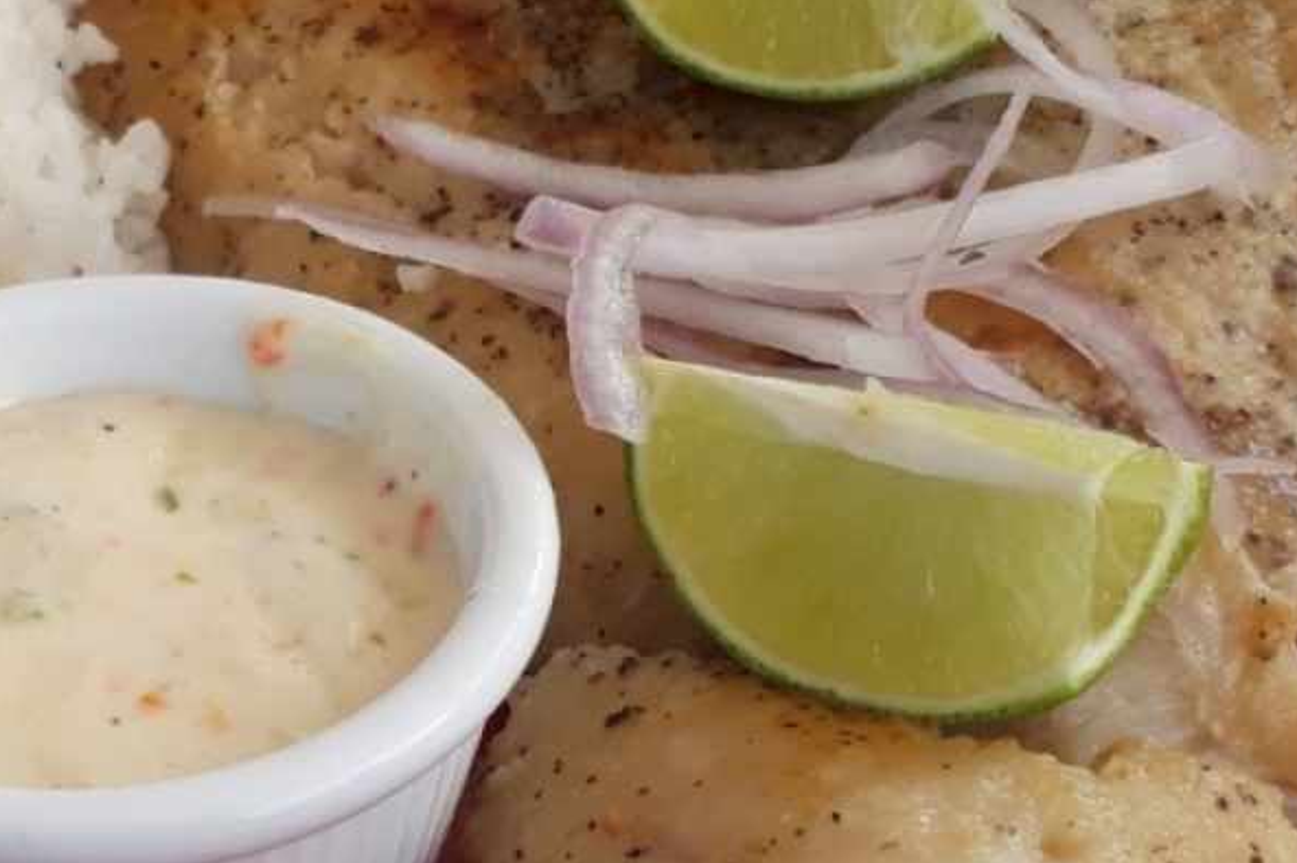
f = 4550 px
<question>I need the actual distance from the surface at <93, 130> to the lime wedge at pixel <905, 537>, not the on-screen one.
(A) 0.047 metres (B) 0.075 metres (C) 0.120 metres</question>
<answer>(C) 0.120 metres</answer>
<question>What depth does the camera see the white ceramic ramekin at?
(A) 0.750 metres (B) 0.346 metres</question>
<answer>(B) 0.346 metres</answer>
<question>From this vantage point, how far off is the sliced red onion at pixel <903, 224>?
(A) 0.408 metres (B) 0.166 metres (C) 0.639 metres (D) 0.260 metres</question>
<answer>(A) 0.408 metres</answer>
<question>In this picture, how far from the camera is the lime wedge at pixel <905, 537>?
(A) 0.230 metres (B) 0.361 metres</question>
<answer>(B) 0.361 metres</answer>
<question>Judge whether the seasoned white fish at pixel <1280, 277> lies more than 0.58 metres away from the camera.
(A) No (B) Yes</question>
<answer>(A) No</answer>
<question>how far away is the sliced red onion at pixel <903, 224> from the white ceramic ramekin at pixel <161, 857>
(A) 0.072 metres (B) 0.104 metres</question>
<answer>(B) 0.104 metres</answer>
